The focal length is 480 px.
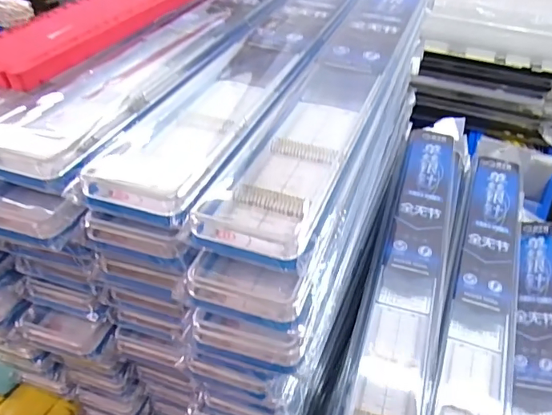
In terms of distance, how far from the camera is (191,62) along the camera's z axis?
348mm

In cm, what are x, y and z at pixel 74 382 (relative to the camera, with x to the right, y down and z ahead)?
(-15.9, 13.9, 39.5)

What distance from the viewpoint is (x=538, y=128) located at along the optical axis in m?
0.68

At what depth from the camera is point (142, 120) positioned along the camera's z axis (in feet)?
0.96

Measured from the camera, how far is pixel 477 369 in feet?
1.29

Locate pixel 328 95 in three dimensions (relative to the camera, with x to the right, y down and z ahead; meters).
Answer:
(0.037, -0.078, 0.334)

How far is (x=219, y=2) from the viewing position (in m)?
0.43

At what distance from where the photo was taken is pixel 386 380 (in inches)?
14.40

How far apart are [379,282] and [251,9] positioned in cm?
26.8

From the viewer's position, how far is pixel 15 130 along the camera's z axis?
10.81 inches

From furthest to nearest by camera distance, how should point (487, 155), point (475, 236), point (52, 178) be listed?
point (487, 155) > point (475, 236) > point (52, 178)

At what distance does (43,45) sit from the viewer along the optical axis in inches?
12.47

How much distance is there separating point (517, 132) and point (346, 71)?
0.47m

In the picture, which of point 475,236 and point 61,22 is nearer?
point 61,22

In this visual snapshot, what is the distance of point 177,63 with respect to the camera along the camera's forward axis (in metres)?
0.34

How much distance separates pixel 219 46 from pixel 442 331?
29.8 cm

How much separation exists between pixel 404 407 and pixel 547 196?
43.9 cm

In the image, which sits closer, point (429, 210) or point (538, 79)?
point (429, 210)

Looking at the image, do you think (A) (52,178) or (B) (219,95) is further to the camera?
(B) (219,95)

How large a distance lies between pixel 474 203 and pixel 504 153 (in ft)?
0.39

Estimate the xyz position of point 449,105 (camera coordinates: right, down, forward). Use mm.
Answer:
(278, -163, 744)

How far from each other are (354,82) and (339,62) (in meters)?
0.02

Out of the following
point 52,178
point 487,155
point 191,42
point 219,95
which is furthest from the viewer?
point 487,155
